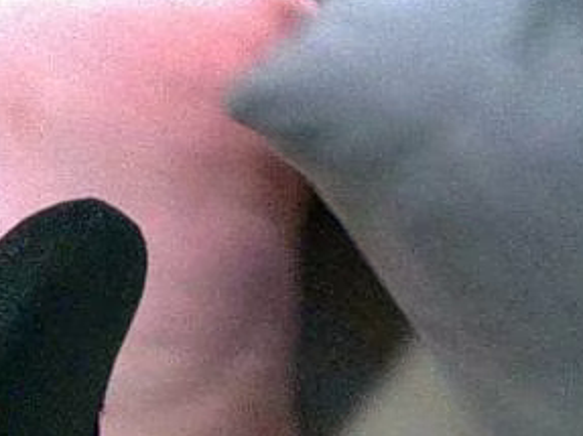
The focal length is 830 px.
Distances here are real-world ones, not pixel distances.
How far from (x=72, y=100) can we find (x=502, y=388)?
25.8cm

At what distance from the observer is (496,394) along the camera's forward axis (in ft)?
1.425

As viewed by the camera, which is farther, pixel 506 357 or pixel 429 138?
pixel 506 357

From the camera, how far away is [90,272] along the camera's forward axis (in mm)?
87

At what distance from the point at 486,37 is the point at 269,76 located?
8.4 cm

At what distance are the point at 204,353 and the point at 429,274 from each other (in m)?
0.147

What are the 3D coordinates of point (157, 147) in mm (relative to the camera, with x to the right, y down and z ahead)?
(-62, -33, 390)

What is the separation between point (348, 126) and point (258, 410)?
24.7 cm

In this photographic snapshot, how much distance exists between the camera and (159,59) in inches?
14.75

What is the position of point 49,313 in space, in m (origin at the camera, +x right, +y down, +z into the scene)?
(-0.022, 0.009, 0.076)

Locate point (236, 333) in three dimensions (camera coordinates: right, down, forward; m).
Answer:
(-0.030, 0.064, 0.460)

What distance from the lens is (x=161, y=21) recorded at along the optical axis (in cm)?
37.1

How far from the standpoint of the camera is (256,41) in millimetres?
375

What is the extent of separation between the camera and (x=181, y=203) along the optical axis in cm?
40.5

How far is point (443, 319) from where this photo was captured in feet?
1.306

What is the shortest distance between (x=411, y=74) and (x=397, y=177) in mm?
45

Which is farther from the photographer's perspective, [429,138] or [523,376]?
[523,376]

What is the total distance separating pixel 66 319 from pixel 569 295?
0.314 metres

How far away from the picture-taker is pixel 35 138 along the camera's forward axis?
0.402 m

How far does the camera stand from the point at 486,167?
320 mm
